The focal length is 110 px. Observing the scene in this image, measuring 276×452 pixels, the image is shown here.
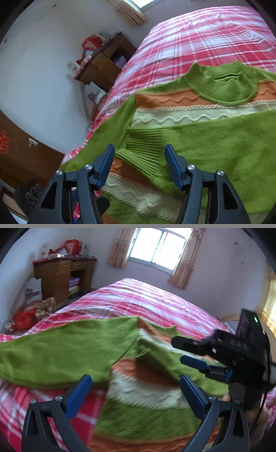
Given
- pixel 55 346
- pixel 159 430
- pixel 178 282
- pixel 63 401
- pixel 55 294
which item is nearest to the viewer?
pixel 63 401

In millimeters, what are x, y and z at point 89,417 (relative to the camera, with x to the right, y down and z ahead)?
(-55, 88, 98)

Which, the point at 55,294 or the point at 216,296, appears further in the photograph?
the point at 216,296

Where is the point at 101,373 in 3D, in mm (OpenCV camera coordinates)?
(-45, 38, 134)

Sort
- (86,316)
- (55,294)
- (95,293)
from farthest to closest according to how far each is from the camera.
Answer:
(55,294), (95,293), (86,316)

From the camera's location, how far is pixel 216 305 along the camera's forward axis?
1761 mm

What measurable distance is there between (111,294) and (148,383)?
41.0cm

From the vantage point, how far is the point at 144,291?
0.689 m

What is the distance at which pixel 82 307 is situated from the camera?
260mm

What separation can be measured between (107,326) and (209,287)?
244.6 cm

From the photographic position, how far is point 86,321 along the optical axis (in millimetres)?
198

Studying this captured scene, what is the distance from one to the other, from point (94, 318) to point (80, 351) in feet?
0.364

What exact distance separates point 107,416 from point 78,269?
1.861 meters

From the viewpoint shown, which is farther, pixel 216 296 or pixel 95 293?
pixel 216 296

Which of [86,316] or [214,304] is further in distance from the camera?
[214,304]

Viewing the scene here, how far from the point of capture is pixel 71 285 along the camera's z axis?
4.150 feet

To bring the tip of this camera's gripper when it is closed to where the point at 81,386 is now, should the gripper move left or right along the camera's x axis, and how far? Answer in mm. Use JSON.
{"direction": "left", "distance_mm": 50}

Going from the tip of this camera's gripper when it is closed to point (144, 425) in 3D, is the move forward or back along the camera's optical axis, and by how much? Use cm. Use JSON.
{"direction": "back", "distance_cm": 2.5}

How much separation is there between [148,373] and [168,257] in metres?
2.289

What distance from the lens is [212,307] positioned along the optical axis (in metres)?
1.830

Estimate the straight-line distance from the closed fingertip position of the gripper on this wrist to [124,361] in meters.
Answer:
0.039

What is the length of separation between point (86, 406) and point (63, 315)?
0.229m

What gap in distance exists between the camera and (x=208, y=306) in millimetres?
1844

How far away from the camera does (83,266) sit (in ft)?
4.075

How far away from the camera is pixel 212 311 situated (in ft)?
6.175

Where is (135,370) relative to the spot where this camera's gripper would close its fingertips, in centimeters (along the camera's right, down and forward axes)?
(0.1, 0.4, 3.1)

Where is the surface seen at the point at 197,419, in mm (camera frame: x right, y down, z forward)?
(109, 128, 123)
